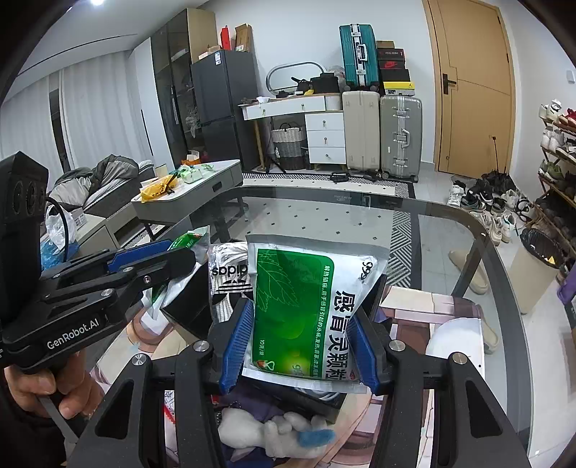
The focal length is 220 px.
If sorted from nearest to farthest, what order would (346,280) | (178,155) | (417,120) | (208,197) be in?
(346,280), (208,197), (417,120), (178,155)

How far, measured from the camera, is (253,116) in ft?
6.033

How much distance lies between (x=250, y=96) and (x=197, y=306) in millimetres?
2450

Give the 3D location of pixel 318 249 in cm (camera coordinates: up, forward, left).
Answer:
(0.0, 10.4, -0.9)

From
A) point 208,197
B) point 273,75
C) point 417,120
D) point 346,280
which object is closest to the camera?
point 346,280

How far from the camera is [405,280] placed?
28.6cm

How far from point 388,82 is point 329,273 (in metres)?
1.980

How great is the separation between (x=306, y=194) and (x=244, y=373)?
1.630ft

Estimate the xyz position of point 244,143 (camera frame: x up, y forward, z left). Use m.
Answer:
(1.105, 2.092, 0.569)

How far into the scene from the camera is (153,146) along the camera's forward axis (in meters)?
2.469

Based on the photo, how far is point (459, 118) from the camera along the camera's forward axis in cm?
148.9

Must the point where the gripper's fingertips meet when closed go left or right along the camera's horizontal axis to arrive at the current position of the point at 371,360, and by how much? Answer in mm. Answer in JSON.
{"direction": "right", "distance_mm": 25}

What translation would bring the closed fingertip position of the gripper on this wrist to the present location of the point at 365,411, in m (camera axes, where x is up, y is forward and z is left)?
(-0.108, 0.021, -0.058)

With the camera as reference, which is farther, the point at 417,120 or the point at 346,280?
the point at 417,120

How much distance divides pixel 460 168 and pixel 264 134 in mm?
2186

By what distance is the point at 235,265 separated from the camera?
0.666 ft

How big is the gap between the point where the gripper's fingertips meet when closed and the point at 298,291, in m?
0.031

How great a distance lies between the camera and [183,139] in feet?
7.556

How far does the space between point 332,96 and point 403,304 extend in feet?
6.151

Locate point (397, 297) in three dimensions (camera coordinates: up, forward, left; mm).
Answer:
(-60, 252, -123)

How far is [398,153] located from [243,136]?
59.93 inches

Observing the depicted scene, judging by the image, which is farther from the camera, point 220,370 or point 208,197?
point 208,197

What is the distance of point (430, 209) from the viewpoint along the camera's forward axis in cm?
44.7

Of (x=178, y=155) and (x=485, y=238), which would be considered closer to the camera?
(x=485, y=238)

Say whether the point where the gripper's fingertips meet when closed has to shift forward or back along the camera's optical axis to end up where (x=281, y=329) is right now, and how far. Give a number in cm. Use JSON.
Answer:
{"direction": "back", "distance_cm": 2.5}

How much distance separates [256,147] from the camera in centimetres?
222.4

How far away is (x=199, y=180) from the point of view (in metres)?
1.087
